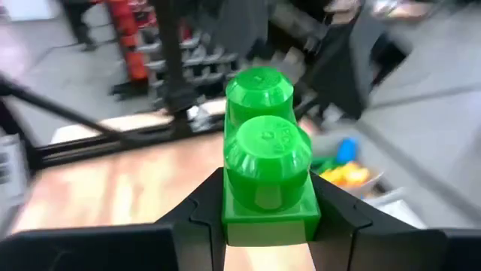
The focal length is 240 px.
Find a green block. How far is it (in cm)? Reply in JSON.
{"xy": [271, 215], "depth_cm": 7.5}
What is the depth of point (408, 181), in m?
1.635
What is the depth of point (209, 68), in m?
2.285
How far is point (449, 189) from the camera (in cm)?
157.8
